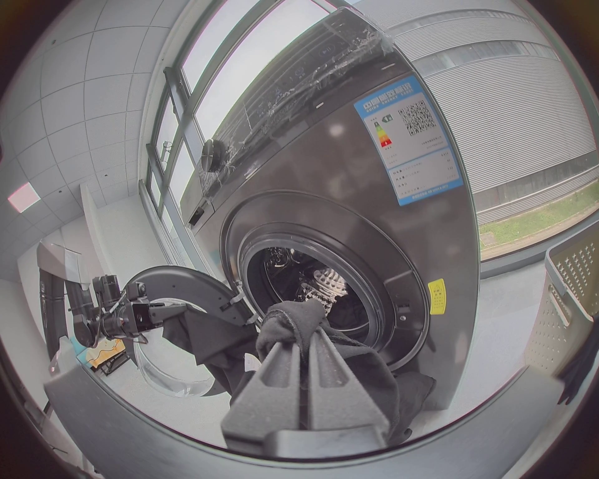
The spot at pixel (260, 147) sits 19.2 centimetres from the camera.
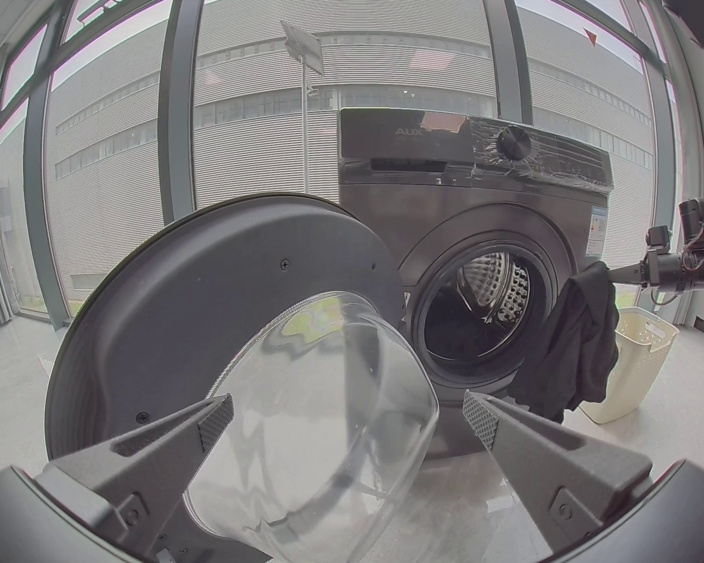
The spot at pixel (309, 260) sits 18.7 centimetres from the camera.
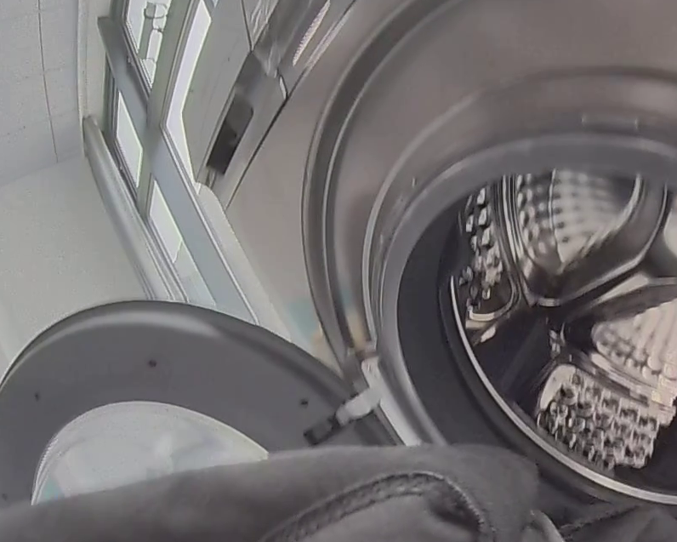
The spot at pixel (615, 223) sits 41.0 centimetres from the camera.
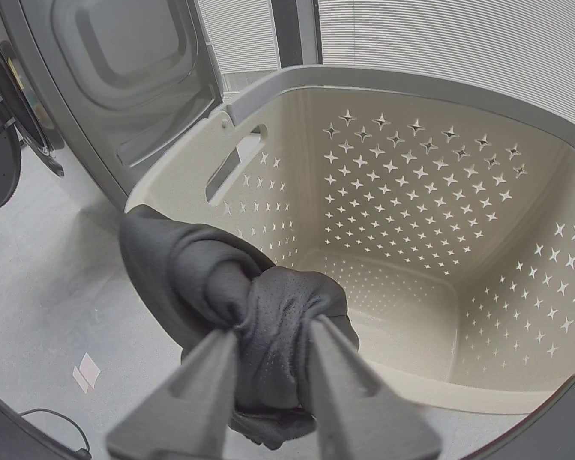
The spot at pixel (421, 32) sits 39.0 centimetres from the camera.
